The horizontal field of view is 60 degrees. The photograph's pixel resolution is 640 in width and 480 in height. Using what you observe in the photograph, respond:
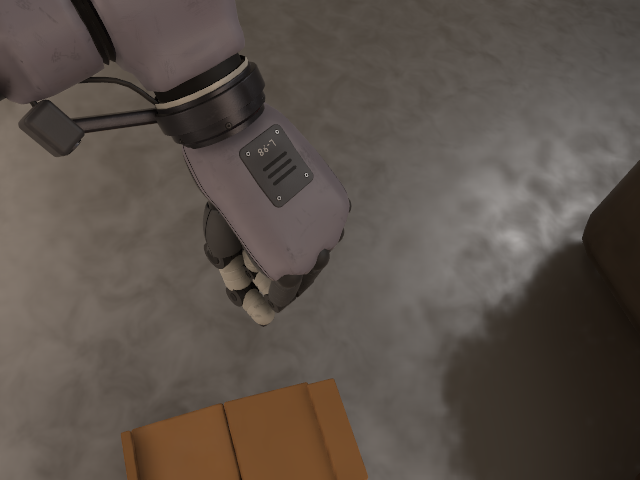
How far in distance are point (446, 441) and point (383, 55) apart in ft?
2.38

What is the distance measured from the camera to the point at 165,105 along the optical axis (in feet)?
0.98

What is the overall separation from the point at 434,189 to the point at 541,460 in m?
0.43

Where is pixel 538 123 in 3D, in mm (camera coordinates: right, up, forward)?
(405, 216, 1035)

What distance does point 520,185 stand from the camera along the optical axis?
95.2 centimetres

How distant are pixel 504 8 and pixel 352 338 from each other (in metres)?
0.85

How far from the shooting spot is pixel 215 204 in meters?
0.33

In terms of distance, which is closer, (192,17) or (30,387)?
(192,17)

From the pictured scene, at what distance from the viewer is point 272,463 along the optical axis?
1.927 ft

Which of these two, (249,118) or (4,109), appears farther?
(4,109)

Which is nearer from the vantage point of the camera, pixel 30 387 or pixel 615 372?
pixel 30 387

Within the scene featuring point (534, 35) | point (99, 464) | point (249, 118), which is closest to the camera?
point (249, 118)

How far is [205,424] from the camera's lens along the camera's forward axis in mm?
601

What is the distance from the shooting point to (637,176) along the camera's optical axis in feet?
2.39

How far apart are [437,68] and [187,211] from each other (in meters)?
0.57

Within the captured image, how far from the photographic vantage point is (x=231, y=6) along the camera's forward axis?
28.6 cm

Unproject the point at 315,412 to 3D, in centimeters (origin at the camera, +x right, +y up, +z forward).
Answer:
(-0.5, -19.3, 62.6)

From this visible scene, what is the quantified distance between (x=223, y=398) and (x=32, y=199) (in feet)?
1.40

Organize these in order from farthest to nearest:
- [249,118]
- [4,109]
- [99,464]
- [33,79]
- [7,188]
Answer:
[4,109]
[7,188]
[99,464]
[249,118]
[33,79]

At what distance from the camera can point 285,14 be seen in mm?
1130

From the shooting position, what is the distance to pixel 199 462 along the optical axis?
0.58 metres

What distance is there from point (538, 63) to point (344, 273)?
645mm

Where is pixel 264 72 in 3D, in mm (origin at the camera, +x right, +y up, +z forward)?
(-103, 311, 1036)
